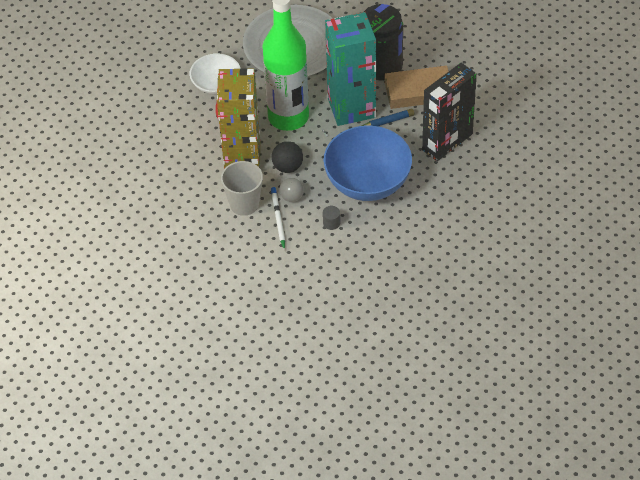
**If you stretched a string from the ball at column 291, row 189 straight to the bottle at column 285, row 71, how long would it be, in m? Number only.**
0.21

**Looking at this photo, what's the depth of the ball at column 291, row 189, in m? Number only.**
3.08

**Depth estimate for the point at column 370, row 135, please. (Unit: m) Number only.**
3.15

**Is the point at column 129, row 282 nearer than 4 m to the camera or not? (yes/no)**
yes

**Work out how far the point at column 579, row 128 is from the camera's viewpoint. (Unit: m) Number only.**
3.20

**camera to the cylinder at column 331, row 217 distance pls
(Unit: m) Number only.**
3.05

